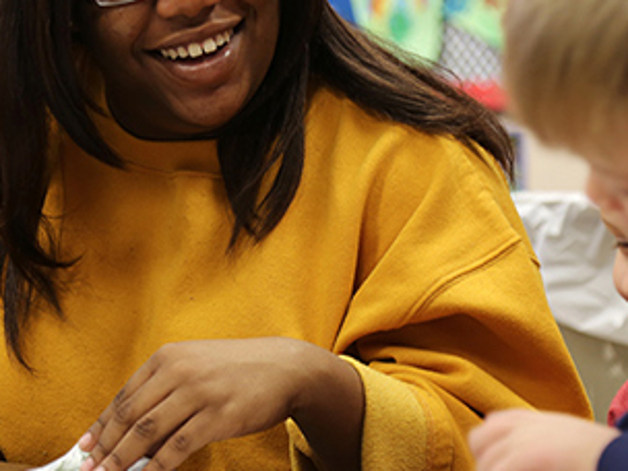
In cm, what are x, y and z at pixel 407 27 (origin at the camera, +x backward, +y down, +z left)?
(-222, -38, -17)

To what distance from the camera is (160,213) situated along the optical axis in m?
1.11

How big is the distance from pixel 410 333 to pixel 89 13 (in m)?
0.40

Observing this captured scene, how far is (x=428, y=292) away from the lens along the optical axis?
39.1 inches

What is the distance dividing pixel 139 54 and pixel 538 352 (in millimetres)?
439

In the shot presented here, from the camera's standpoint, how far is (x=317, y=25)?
45.1 inches

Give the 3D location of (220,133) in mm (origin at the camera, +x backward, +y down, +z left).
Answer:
(-1124, -95, 87)

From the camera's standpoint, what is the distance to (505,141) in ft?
3.78

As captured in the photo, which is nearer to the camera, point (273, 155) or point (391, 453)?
point (391, 453)

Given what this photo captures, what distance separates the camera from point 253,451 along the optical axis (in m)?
1.02

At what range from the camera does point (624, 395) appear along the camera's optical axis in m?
1.00

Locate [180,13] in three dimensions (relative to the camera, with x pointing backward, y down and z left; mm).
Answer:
(-1048, -192, 115)

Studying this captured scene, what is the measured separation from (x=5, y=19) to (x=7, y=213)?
172 mm

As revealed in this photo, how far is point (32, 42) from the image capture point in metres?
1.06

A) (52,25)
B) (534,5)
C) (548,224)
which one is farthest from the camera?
(548,224)

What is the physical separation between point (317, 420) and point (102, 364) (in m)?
0.26

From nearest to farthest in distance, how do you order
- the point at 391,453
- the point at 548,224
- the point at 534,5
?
the point at 534,5
the point at 391,453
the point at 548,224

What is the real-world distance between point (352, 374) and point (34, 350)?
335 mm

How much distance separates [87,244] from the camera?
112 centimetres

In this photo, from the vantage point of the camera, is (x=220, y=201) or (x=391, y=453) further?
(x=220, y=201)

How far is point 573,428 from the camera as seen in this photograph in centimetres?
59

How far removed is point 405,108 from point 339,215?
13cm

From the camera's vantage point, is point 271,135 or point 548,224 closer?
point 271,135
